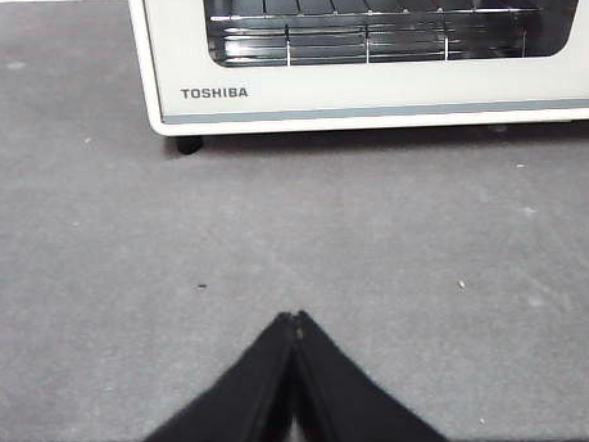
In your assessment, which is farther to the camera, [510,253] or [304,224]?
[304,224]

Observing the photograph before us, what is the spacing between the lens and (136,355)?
10.35 inches

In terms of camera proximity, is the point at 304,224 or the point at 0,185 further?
the point at 0,185

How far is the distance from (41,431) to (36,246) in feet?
0.408

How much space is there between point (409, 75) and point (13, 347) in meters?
0.270

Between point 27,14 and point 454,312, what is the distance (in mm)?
616

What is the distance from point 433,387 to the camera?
24.7cm

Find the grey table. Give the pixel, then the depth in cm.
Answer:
(64, 225), 34.2 cm

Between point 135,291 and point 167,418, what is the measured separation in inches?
3.15

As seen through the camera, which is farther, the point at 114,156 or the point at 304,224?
the point at 114,156

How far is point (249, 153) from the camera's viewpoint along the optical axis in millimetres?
406

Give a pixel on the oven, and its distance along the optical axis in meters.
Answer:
(385, 94), 0.374 meters

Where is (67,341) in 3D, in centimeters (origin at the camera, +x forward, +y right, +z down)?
(27.0, -10.5, 5.5)

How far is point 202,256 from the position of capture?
0.317 meters

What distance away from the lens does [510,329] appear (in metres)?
0.273

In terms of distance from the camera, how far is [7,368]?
0.847 ft

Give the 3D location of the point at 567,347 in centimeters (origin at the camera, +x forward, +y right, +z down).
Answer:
(26.4, 12.2, 5.7)

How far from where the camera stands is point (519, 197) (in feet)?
1.177

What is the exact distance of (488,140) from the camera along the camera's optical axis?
16.39 inches
